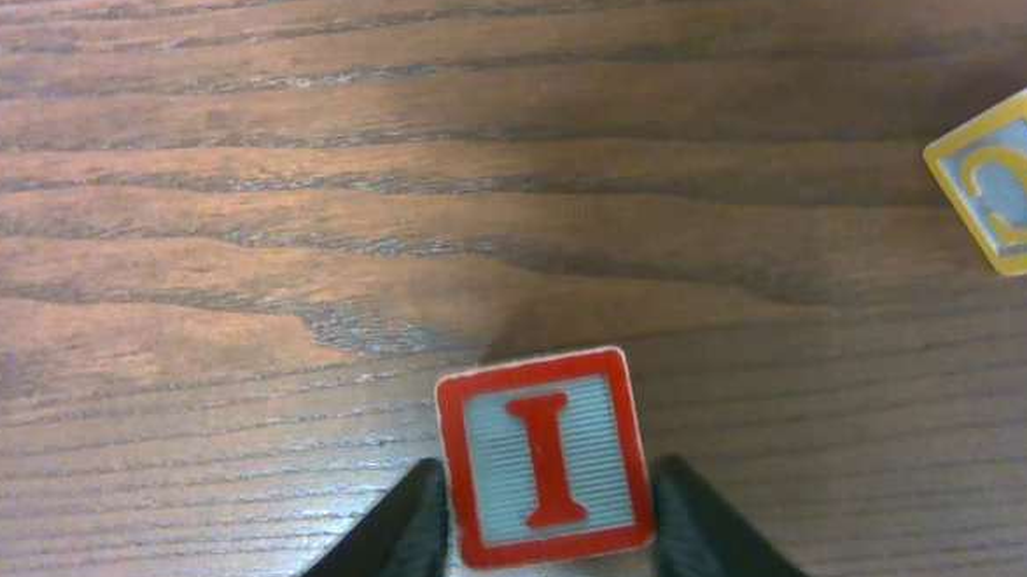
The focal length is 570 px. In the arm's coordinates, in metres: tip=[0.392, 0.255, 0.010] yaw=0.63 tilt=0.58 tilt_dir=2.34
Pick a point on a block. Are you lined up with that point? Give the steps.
Block: at (537, 417)
Spot straight below the gripper: (541, 501)
Error right in the image: about 0.001 m
Error up in the image: about 0.014 m
Image right, in the arm's axes = (cos(yaw), sin(yaw)) = (cos(0.63), sin(0.63)) = (0.808, 0.589)
Image up, in the arm's axes = (-sin(yaw), cos(yaw)) = (-0.589, 0.808)
Move = error right * image right + error up * image up = 0.001 * (0.808, 0.589) + 0.014 * (-0.589, 0.808) = (-0.007, 0.012) m
New position = tip + move = (0.392, 0.255) + (-0.007, 0.012) = (0.385, 0.267) m
Distance to move = sqrt((-0.007)^2 + 0.012^2) = 0.014 m
Lined up (within 0.02 m)? 0.014 < 0.02, so yes
